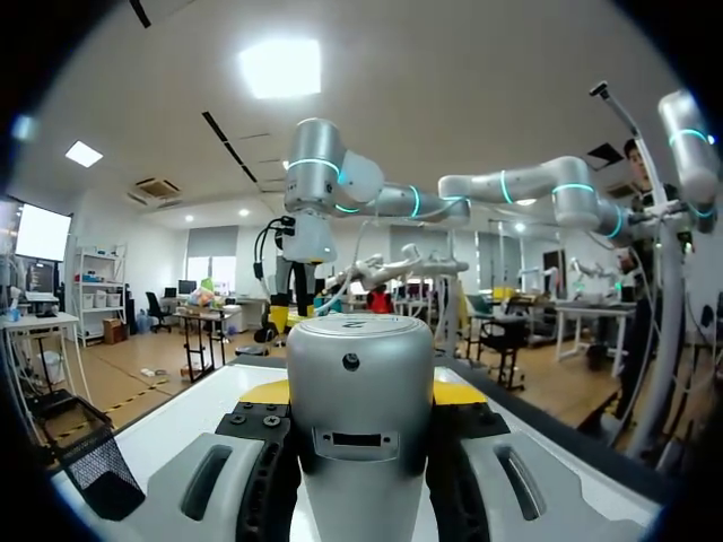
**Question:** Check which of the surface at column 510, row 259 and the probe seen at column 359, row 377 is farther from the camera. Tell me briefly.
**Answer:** That would be the surface at column 510, row 259.

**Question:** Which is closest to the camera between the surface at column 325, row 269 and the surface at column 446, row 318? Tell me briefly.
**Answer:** the surface at column 446, row 318

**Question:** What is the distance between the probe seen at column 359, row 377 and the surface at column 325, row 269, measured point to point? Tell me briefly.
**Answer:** It's about 4.7 m.

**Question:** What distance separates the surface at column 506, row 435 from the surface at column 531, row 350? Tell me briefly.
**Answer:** About 4.1 m, straight-line.

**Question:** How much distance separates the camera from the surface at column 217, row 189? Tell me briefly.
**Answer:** 3.2 m from the camera.

